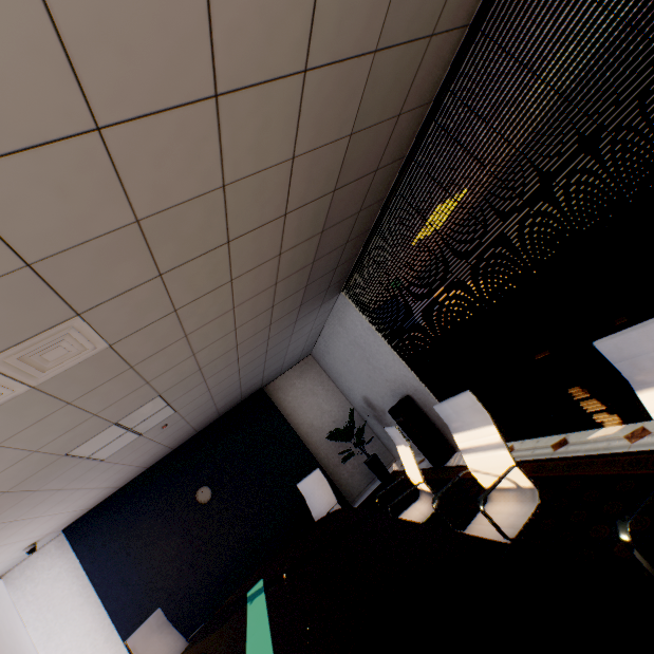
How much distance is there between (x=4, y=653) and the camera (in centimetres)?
495

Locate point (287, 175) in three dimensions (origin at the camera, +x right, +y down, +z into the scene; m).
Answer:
(-0.26, -0.99, 2.22)

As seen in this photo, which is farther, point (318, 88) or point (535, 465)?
point (535, 465)

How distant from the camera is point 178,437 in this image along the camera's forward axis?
582cm

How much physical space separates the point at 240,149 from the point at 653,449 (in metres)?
3.40

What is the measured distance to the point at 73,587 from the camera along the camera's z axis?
5408mm

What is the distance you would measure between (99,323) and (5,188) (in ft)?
3.51

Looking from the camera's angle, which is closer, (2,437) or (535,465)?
(2,437)

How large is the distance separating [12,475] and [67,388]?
1318mm

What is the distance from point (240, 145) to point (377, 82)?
1.00 m

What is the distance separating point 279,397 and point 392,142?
5740 mm

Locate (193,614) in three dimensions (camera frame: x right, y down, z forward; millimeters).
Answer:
(-2170, 4679, 5435)

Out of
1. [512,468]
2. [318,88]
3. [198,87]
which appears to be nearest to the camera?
[198,87]

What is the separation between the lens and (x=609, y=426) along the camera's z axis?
120 inches

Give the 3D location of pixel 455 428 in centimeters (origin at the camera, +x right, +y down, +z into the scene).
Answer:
(99, 78, 261)

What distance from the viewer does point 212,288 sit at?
8.89 feet

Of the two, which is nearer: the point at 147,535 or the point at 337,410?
the point at 147,535

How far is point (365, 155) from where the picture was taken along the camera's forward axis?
2.66 meters

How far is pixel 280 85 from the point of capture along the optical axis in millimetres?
1643

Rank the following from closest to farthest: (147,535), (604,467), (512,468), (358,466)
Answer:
(512,468) → (604,467) → (147,535) → (358,466)

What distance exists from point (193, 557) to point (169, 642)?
6.11 feet

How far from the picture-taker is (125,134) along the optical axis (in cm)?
134

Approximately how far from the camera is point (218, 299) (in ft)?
9.53
